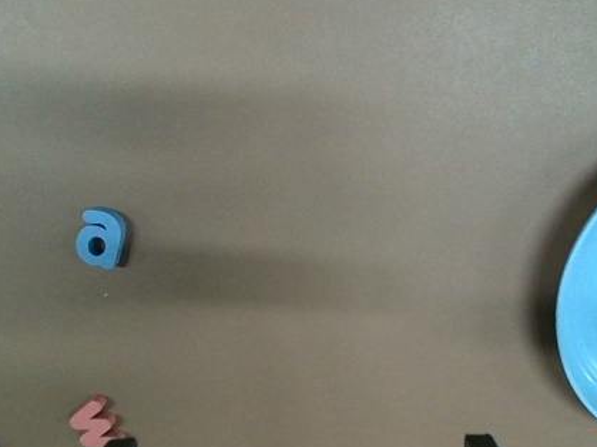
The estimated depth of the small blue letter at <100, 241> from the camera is thirty-two centimetres.
